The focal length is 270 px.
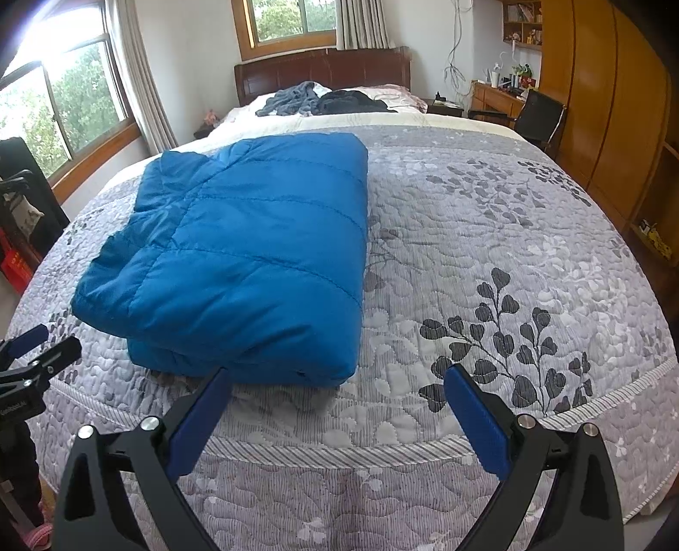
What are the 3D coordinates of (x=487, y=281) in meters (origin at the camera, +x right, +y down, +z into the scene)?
(0.156, 0.004, 0.249)

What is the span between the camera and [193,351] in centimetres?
13.9

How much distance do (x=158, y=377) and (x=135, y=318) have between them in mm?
102

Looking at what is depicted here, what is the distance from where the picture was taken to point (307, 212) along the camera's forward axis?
0.193 meters

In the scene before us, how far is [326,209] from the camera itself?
0.201 meters

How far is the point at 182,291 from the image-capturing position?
13.5 centimetres

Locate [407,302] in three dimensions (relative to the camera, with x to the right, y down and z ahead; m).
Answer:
(0.063, 0.025, 0.241)

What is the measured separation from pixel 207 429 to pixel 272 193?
0.579 feet

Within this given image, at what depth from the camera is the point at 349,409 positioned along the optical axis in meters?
0.181

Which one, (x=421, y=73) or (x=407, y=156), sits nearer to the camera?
(x=407, y=156)

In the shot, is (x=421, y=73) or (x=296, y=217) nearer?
(x=296, y=217)

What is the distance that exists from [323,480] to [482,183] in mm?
467

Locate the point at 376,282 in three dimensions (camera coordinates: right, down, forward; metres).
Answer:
(0.036, 0.007, 0.260)

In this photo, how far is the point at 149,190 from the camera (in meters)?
0.199

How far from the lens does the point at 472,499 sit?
0.123m

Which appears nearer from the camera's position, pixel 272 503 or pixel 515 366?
pixel 272 503

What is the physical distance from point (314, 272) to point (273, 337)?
0.046 metres

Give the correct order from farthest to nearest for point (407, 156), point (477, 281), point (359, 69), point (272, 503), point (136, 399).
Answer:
point (359, 69)
point (407, 156)
point (477, 281)
point (136, 399)
point (272, 503)

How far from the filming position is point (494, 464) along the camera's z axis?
0.186 feet

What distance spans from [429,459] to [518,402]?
0.298 ft

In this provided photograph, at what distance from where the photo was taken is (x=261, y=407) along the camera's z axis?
185 millimetres

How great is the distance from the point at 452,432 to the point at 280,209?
212mm

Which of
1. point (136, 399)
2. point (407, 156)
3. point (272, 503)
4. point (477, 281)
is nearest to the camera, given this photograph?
point (272, 503)
